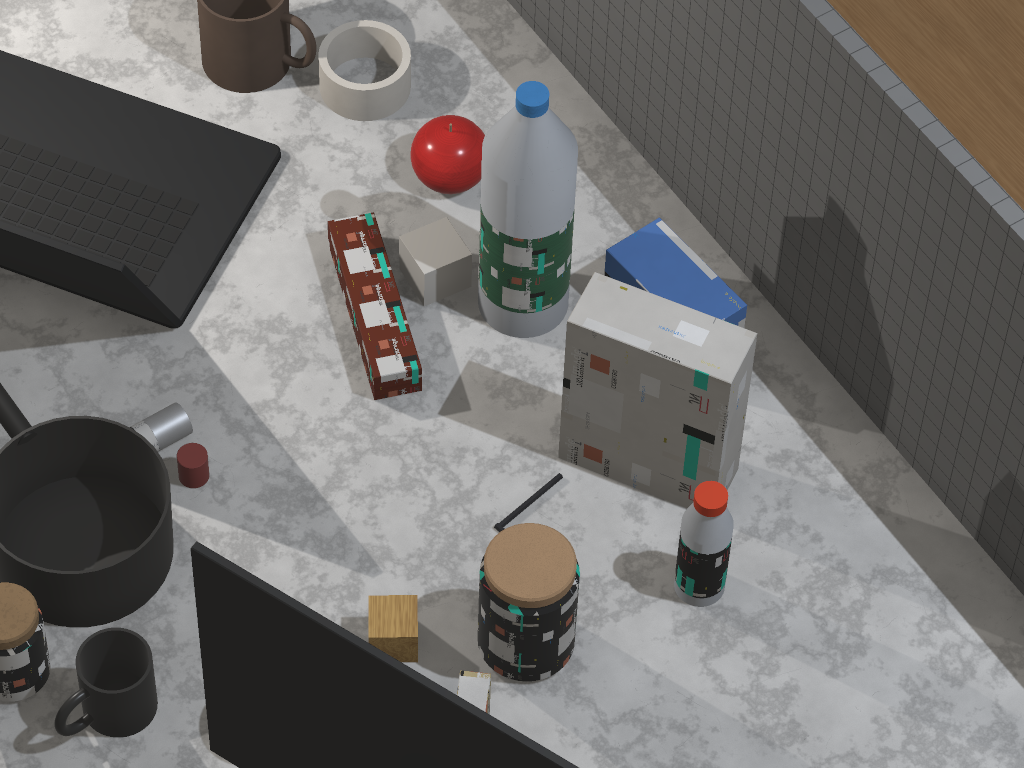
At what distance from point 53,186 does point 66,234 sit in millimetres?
62

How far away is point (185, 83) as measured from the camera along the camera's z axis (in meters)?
3.434

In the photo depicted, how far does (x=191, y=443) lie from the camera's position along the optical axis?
10.296 feet

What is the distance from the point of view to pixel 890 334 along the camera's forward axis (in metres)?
3.098

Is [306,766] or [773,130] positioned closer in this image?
[306,766]

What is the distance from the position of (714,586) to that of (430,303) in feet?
1.403

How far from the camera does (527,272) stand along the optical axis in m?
3.175

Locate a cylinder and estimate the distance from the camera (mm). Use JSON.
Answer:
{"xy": [193, 465], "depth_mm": 3124}

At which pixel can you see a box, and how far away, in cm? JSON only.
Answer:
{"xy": [374, 306], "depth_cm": 323.0}

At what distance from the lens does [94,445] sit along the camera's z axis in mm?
3111

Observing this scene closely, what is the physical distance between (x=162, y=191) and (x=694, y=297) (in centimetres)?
54.7

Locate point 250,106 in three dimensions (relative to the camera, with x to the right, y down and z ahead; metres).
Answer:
(-0.264, -0.280, 3.419)

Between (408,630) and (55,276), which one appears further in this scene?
(55,276)

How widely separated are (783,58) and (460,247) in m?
0.402

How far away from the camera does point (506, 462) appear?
10.420 feet

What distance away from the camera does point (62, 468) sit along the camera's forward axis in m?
3.135

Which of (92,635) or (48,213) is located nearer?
(92,635)

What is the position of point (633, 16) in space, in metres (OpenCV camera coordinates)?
(0.117, -0.354, 3.263)

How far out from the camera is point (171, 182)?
3.345 meters
